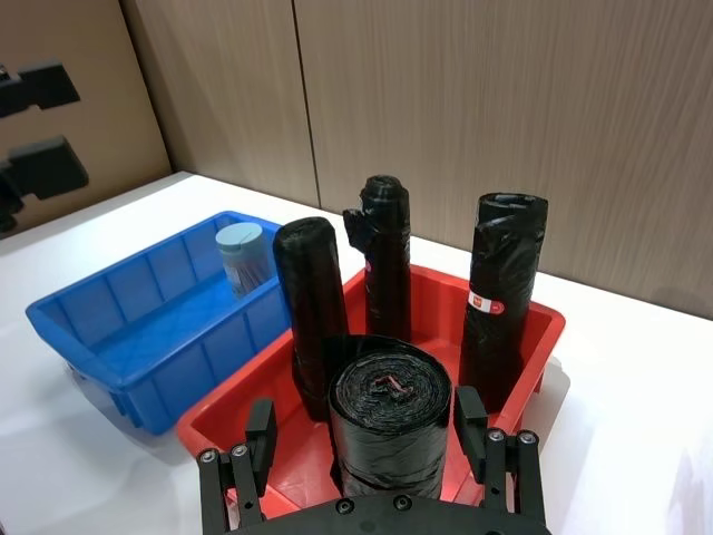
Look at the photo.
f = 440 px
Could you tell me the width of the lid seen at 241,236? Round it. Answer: Best guess: 0.05 m.
